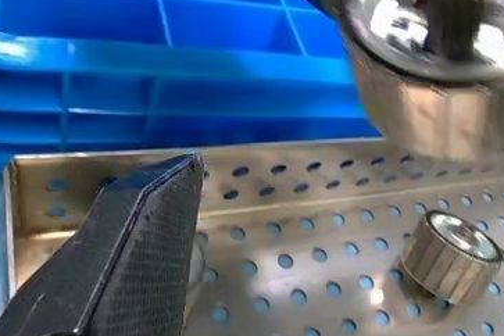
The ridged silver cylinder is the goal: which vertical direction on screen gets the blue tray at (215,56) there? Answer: down
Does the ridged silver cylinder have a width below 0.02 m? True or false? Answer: false
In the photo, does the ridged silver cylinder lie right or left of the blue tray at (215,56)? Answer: right
